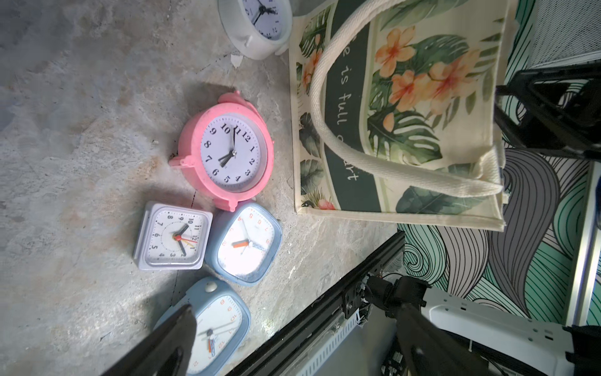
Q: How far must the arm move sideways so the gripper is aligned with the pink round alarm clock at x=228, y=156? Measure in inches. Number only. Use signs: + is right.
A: -3.3
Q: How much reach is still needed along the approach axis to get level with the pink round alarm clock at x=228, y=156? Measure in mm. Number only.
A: 184
